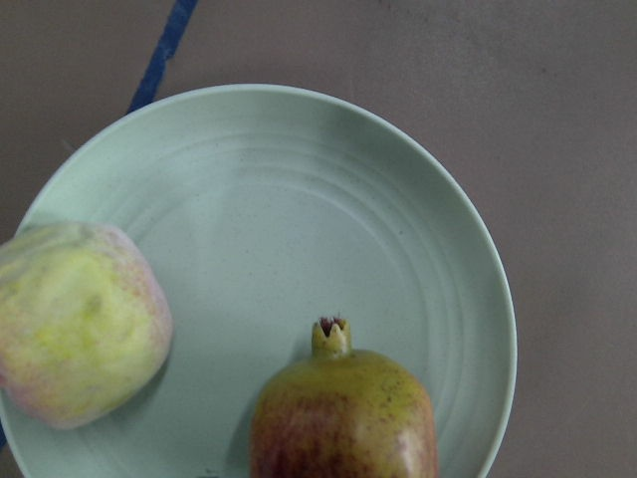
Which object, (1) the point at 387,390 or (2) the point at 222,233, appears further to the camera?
(2) the point at 222,233

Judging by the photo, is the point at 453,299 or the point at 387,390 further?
the point at 453,299

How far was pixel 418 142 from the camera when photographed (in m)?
0.225

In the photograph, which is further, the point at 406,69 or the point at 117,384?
the point at 406,69

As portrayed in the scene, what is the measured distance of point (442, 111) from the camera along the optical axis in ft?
0.738

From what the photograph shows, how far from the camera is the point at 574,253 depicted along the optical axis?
0.736 ft

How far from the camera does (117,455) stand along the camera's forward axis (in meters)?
0.212

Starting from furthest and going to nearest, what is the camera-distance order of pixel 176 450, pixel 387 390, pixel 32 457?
1. pixel 176 450
2. pixel 32 457
3. pixel 387 390

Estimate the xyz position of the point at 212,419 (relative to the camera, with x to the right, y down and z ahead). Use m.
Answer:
(-0.051, 0.088, 0.222)

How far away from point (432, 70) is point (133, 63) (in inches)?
5.80

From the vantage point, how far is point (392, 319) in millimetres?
221

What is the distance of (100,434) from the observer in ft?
0.691

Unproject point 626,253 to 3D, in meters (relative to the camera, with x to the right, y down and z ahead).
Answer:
(0.151, 0.008, 0.224)

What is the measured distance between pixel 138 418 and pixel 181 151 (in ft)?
0.418

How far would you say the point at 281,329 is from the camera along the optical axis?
0.222 meters

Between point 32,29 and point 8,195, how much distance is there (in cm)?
8.4

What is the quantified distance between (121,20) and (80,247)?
0.396 ft

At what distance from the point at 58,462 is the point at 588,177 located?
0.278 m

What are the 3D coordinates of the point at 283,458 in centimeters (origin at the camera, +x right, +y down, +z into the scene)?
(-1.3, 8.0, 16.6)

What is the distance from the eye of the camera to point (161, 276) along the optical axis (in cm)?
22.0

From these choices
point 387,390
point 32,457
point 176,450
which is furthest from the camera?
point 176,450

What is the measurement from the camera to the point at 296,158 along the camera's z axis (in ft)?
0.722

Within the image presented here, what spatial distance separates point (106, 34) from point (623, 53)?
254 mm
